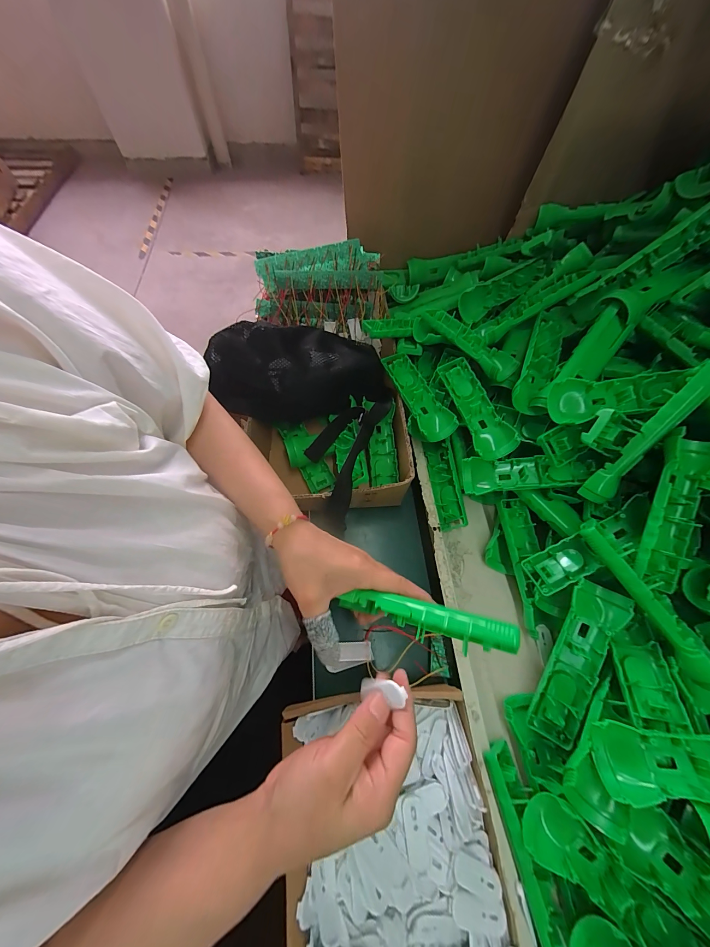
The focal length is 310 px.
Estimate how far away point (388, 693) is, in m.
0.23
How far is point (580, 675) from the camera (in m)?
0.31
